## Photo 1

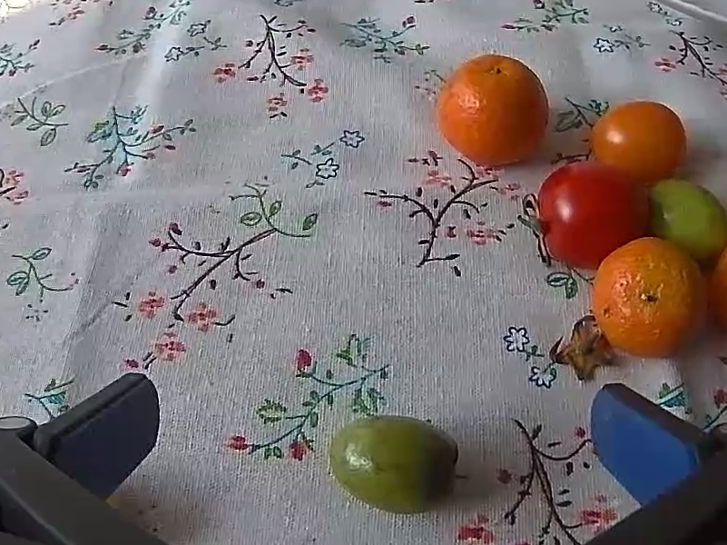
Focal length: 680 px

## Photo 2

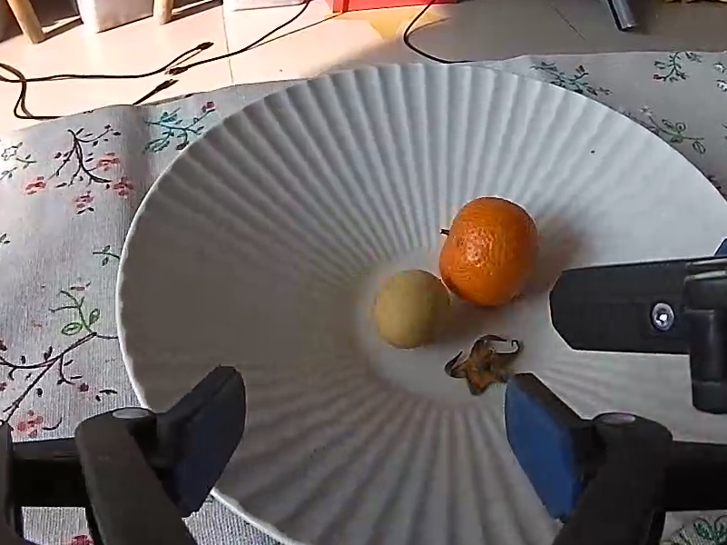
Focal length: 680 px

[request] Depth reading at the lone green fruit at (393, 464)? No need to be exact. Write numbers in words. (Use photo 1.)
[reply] Seventeen centimetres.
